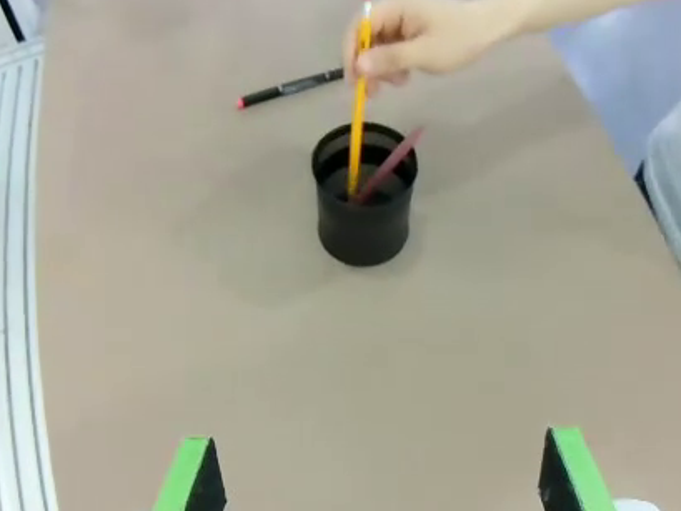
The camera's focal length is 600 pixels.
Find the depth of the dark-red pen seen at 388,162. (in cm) 47.6 centimeters.
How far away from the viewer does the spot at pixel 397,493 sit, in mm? Roughly 440 millimeters from the viewpoint.
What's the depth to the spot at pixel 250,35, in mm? 674 millimeters, roughly.
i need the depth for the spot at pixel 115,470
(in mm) 452 millimeters or so.
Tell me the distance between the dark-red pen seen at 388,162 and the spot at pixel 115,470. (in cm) 33.4 centimeters
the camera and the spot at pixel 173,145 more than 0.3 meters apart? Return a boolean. True
